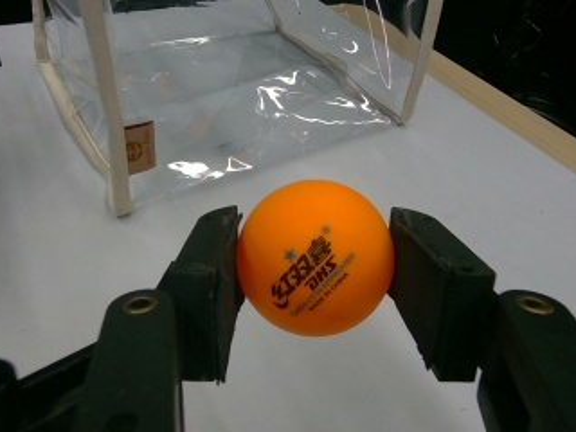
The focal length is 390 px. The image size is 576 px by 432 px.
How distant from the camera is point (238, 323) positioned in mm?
202

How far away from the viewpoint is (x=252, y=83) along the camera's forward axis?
35.7 centimetres

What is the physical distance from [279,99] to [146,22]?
0.615 feet

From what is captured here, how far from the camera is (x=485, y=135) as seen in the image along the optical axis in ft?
1.149

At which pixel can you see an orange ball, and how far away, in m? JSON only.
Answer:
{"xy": [315, 258], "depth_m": 0.072}

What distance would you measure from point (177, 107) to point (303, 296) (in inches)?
11.12

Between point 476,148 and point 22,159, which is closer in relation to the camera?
point 22,159

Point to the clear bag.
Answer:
[234,81]

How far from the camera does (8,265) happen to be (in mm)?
206

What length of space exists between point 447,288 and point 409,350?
5.95 inches

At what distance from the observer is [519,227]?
0.906 ft

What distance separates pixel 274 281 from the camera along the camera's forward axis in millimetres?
75

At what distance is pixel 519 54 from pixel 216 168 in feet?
5.987

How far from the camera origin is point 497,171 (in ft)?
1.038

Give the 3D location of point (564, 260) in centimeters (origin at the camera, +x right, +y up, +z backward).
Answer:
(18.4, -2.9, -26.2)

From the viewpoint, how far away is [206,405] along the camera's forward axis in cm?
17.4

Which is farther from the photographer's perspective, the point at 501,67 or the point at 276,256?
the point at 501,67

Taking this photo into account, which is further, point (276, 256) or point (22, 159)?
point (22, 159)

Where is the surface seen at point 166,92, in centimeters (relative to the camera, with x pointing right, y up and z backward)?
(-10.4, 10.5, -33.1)
